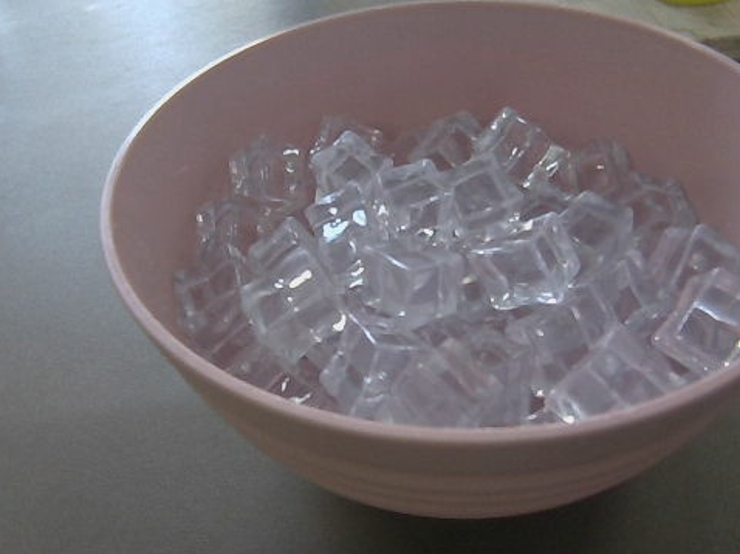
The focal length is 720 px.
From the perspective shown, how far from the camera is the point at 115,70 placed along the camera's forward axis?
0.473 meters

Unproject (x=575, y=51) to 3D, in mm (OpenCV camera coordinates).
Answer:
(76, -83, 267)

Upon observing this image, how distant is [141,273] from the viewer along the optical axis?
0.673 ft

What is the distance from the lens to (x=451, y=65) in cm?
28.6

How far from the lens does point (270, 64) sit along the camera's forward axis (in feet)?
0.878

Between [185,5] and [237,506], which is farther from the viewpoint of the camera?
[185,5]

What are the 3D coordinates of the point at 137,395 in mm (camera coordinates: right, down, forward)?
(-89, 45, 277)

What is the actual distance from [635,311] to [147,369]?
0.184 m

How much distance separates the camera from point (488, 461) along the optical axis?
14.3cm

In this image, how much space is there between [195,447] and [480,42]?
18.6 cm

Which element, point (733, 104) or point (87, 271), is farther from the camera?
point (87, 271)

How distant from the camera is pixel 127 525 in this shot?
23.7 cm

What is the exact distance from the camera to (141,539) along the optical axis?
23.2cm

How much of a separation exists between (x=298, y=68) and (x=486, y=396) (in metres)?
0.150

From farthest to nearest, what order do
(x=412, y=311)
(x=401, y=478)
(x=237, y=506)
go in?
(x=237, y=506) > (x=412, y=311) > (x=401, y=478)

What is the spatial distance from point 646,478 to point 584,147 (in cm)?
12.2

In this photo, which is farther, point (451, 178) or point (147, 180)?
point (451, 178)

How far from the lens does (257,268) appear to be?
22.9 centimetres

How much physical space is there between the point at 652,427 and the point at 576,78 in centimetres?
16.3

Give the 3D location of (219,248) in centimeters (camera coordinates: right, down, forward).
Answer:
(-5.0, -0.9, 24.0)

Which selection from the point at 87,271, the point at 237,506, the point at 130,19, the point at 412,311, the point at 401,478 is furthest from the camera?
the point at 130,19

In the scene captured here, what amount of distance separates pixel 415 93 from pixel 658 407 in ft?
0.596

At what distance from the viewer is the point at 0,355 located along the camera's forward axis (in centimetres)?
29.7
